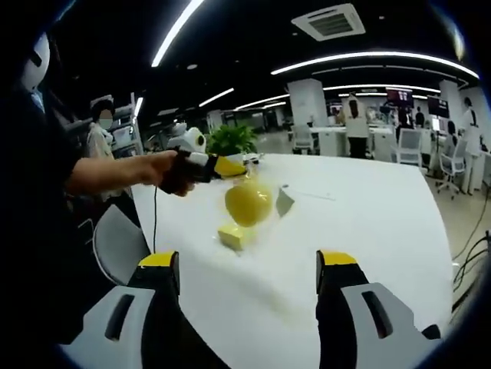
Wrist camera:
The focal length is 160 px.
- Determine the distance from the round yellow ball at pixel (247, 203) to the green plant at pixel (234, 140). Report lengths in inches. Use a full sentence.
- A string stretched from the round yellow ball at pixel (247, 203) to the green plant at pixel (234, 140) would measure 30.1 inches.
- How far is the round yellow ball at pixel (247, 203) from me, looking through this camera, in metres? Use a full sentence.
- In camera coordinates, the round yellow ball at pixel (247, 203) has a depth of 0.229 metres.
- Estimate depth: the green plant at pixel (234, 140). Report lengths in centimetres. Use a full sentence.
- In this image, the depth of the green plant at pixel (234, 140) is roughly 93.7 centimetres.
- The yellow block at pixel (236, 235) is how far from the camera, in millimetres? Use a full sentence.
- The range from the camera to the yellow block at pixel (236, 235) is 386 millimetres.
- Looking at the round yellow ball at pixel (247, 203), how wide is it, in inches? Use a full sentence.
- A gripper closing on the round yellow ball at pixel (247, 203) needs an opening of about 2.8 inches.
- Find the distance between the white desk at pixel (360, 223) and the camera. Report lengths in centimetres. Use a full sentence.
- The camera sees the white desk at pixel (360, 223) at a depth of 36.5 centimetres.
